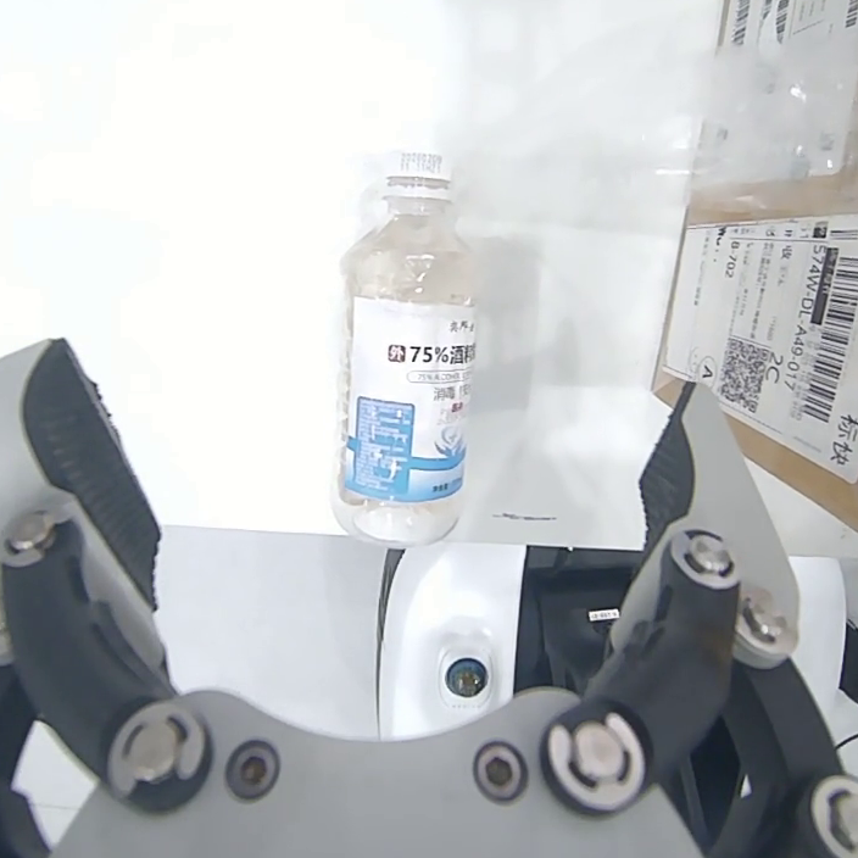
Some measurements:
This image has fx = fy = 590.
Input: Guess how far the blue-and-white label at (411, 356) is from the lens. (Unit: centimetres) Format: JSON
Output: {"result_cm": 24.6}
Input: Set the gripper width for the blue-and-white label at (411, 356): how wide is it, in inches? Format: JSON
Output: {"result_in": 2.1}
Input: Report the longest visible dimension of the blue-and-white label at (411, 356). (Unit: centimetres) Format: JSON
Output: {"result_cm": 8.8}
